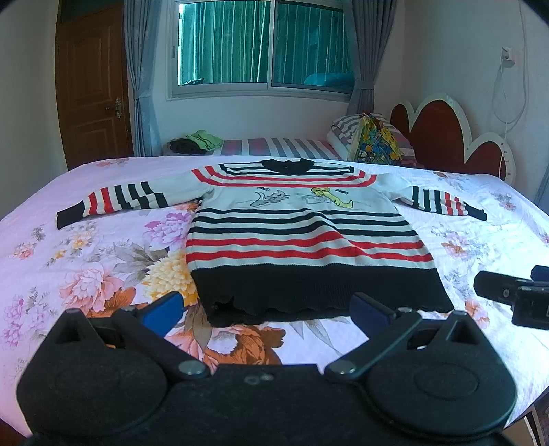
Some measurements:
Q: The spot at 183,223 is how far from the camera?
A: 44.8 cm.
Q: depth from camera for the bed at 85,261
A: 32.7 cm.
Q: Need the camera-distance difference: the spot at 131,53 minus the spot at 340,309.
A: 108.1 cm.
